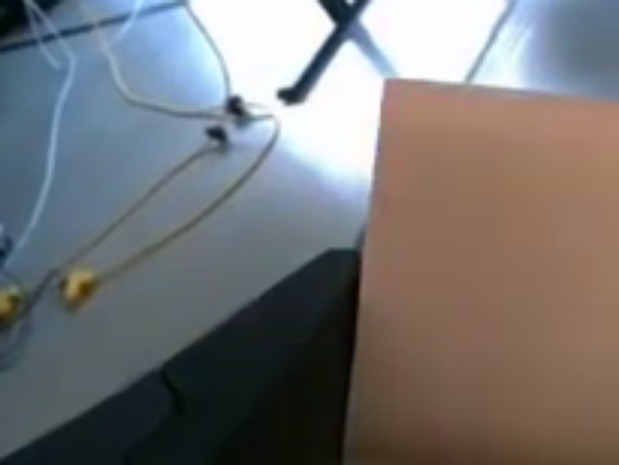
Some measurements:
Q1. Work out how far the pink block at (566, 291) is from the camera's viewpoint. Report lengths in metres. Use a full sentence.
A1. The distance between the lens and the pink block at (566, 291) is 0.10 metres.

Q2. Along the viewing direction, how far away is the spot at (73, 4), in metres? Use a full sentence.
A2. The spot at (73, 4) sits 5.01 metres from the camera.

Q3. Estimate the extra distance from the camera to the spot at (110, 64) compared with the spot at (261, 92). Report lengths in metres. Use a full sentence.
A3. The depth of the spot at (110, 64) minus the depth of the spot at (261, 92) comes out to 0.98 metres.

Q4. Less than 5 metres from the camera: is that where the spot at (89, 203) is?
A4. Yes

